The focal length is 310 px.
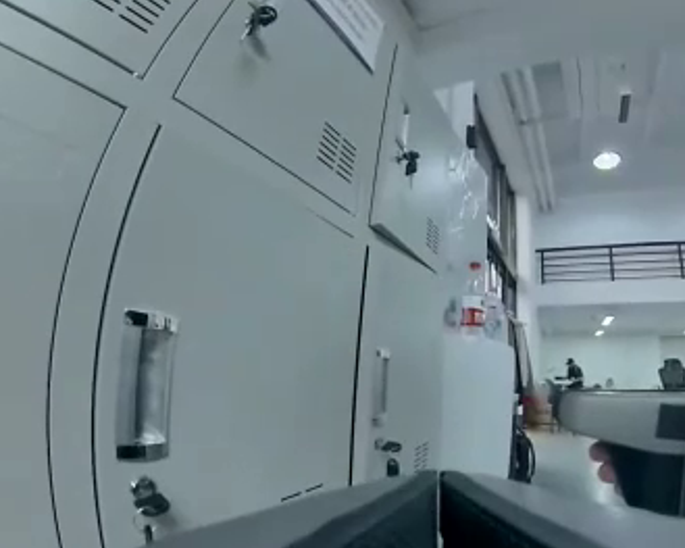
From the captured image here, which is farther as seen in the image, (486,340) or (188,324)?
(486,340)

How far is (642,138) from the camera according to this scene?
11.636 ft

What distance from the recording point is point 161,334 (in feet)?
0.782

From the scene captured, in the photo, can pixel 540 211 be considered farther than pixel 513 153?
Yes

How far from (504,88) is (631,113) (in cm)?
210.7

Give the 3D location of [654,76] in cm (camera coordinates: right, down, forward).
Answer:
(391.7, -295.9, 262.6)

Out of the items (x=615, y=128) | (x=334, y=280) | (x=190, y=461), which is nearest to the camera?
(x=190, y=461)

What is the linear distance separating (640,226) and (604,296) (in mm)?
1610

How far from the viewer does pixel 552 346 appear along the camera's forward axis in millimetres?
5022

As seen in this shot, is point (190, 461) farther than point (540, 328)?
No

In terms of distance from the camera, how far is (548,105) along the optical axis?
3859mm

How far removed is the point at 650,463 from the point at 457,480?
0.162 meters

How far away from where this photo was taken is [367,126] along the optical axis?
0.484 metres

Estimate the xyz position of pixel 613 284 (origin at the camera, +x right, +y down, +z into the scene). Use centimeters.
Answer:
(488.2, 5.1, 439.4)

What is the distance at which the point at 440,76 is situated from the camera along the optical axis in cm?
146.8

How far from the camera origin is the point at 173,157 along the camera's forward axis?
260 millimetres

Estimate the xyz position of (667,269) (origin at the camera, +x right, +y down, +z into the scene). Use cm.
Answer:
(577.3, -29.3, 380.4)

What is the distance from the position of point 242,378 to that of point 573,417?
0.269 metres

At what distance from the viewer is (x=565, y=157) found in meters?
4.578

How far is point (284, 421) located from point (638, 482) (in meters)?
0.316

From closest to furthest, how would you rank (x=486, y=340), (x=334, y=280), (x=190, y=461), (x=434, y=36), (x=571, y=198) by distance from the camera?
(x=190, y=461), (x=334, y=280), (x=486, y=340), (x=434, y=36), (x=571, y=198)

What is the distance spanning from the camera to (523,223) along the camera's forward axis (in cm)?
520.8

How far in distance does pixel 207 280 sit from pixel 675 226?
7.160 metres
